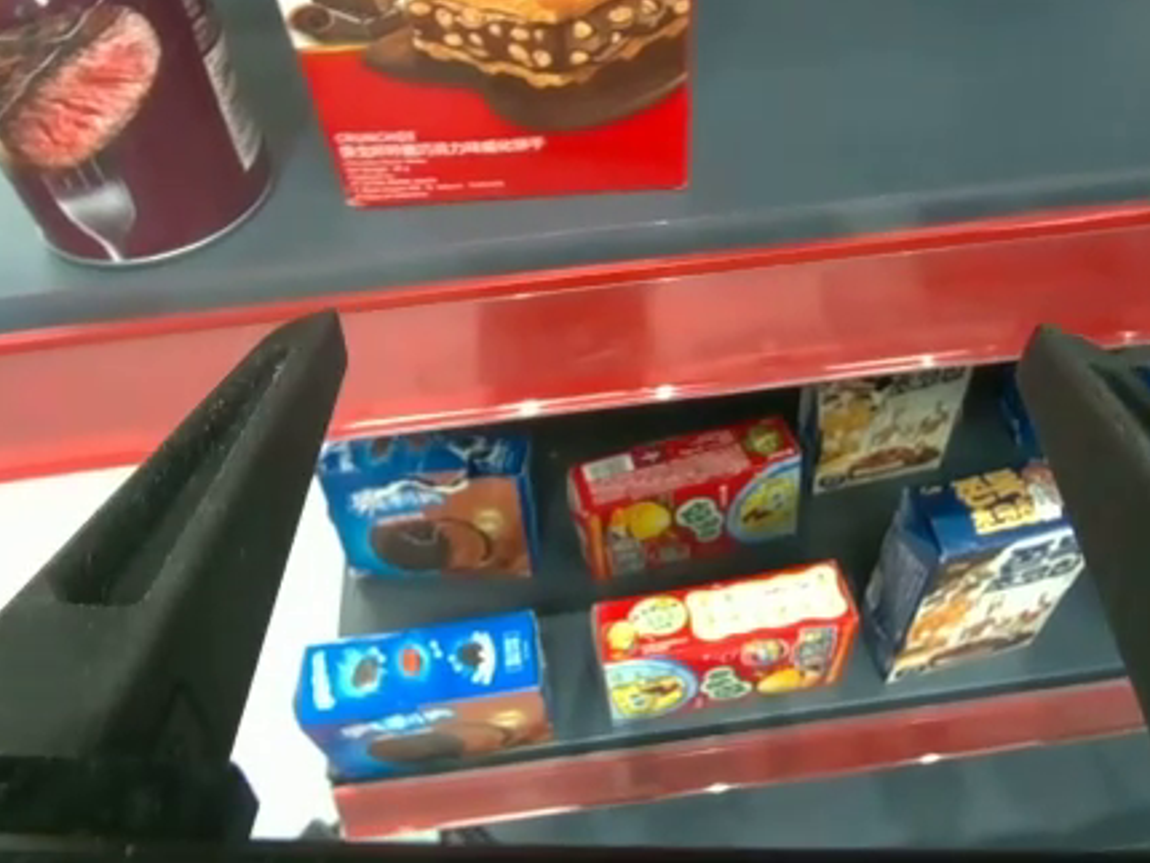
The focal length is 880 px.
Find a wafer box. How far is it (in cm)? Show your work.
Pixel: (485, 17)
Edges: (300, 56), (688, 56)
Size in pixels = 688 - 300 = 388 px
Physical size ≈ 9.2 cm
Depth = focal length × physical size / size in pixels = 880 × 9.2 / 388 = 20.9 cm
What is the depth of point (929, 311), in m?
0.239
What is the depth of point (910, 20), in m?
0.296
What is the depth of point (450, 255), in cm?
22.9
